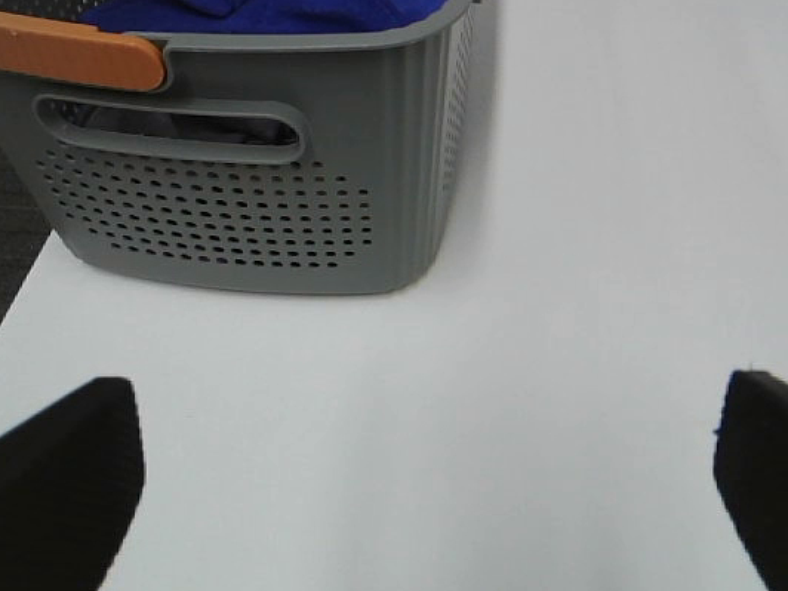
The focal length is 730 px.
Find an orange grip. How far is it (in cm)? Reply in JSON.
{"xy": [55, 52], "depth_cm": 28.9}
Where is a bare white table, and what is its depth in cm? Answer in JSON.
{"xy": [625, 178], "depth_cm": 50.9}
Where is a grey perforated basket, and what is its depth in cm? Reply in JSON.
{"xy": [256, 194], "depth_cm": 35.9}
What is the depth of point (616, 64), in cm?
59.3
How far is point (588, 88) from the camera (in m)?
0.57
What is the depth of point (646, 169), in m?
0.52
